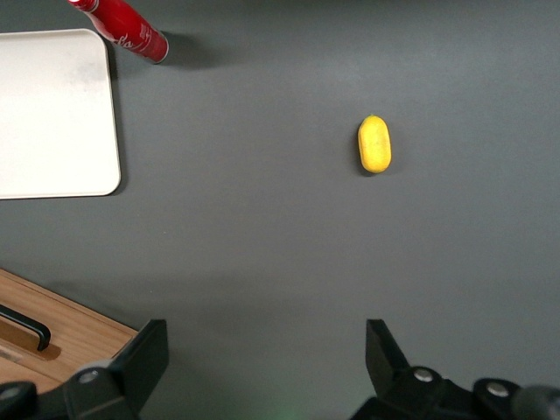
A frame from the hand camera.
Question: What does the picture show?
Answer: A gripper's black fingers reach over a grey surface holding a pale tray, a red bottle, a small yellow object and a wooden piece with a black handle.

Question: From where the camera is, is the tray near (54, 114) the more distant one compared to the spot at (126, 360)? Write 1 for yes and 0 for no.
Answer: 1

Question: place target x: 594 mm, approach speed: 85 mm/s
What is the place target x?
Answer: 594 mm

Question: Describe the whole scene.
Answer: A plain grey surface fills most of the view, with a cream-white tray at the upper left and a red bottle lying just above its corner. A small, rounded yellow object sits alone on the right side. At the bottom are two black gripper fingers, with a light wooden piece with a black handle at the lower left.

